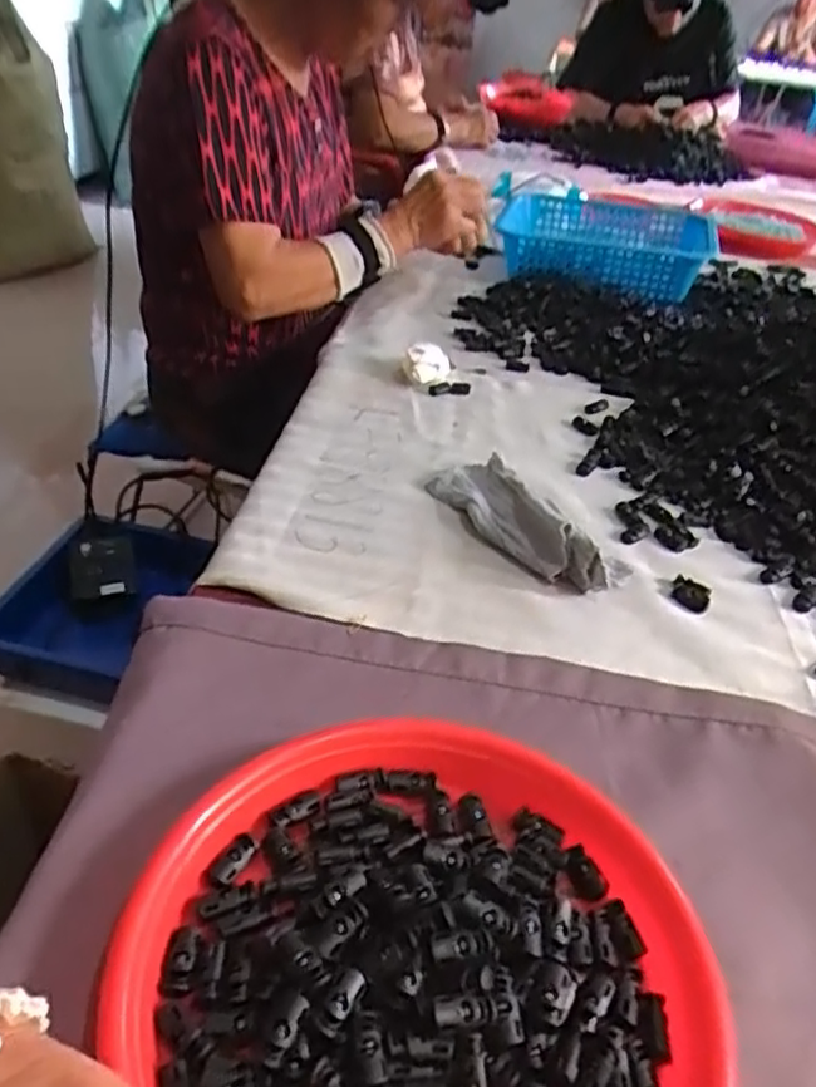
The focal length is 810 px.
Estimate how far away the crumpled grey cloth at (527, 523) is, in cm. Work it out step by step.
Opposite edges: (453, 466), (599, 591)
Actual size ≈ 15.3 cm
Apparent size = √((599 - 453)² + (591 - 466)²) = 192 px
Distance = focal length × actual size / apparent size = 810 × 15.3 / 192 = 64.5 cm
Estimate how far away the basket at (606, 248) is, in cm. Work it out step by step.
Opposite edges: (496, 218), (714, 258)
Actual size ≈ 33.2 cm
Apparent size = √((714 - 496)² + (258 - 218)²) = 222 px
Distance = focal length × actual size / apparent size = 810 × 33.2 / 222 = 121.1 cm
